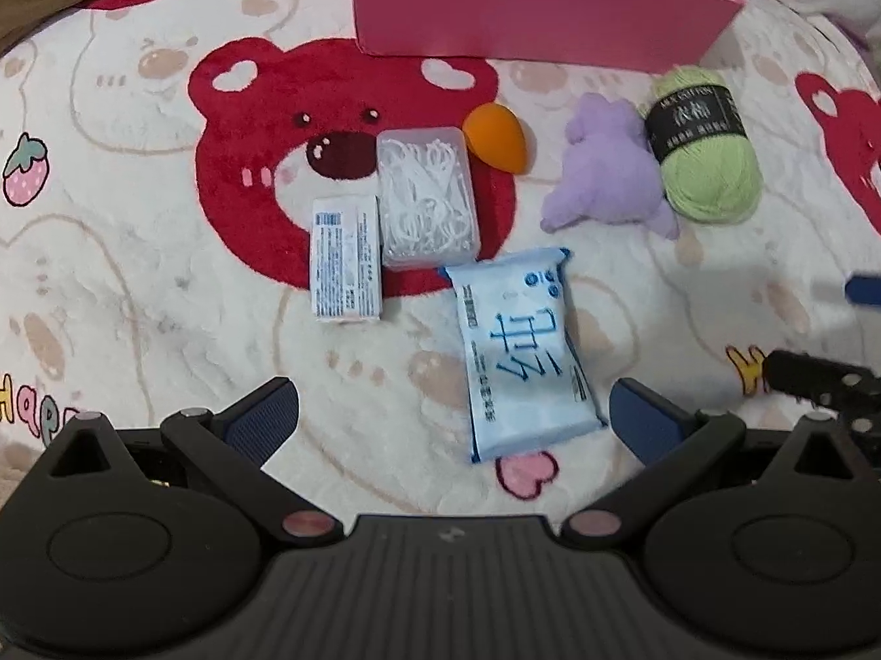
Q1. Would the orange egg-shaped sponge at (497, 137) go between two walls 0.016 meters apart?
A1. No

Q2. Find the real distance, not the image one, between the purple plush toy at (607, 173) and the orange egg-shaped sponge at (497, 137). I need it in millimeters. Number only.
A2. 76

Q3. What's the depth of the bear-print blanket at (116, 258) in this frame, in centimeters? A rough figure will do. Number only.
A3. 29

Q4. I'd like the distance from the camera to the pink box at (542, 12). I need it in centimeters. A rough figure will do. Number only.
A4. 29

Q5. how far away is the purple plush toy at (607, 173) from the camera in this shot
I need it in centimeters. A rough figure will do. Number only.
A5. 30

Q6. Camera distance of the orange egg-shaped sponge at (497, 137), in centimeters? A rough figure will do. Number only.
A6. 31

